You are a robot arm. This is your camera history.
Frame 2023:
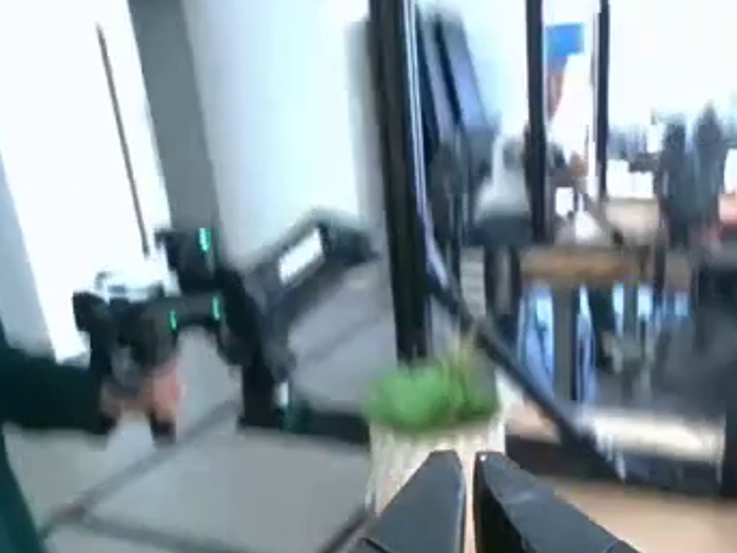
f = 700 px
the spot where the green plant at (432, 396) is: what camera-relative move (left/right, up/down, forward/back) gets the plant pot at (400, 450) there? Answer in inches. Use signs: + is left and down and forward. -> (-1, -2, 0)
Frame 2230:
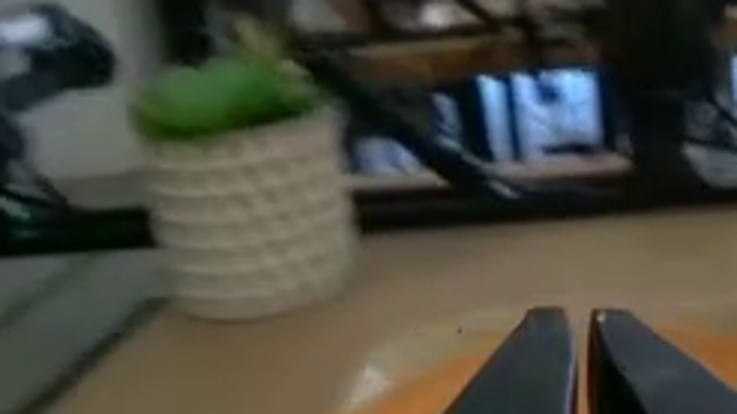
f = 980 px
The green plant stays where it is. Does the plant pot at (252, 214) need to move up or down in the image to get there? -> up
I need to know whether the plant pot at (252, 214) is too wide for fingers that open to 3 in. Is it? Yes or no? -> Yes
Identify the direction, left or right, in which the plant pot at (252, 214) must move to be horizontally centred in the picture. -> right
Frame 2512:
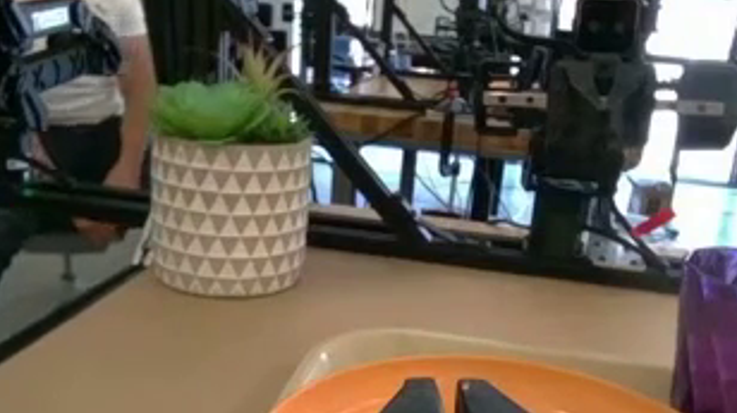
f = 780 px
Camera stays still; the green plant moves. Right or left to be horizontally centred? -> right
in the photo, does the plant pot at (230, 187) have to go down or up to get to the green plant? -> up
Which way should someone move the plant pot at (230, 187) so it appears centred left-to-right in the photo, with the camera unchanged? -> right
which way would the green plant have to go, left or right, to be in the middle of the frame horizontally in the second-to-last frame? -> right
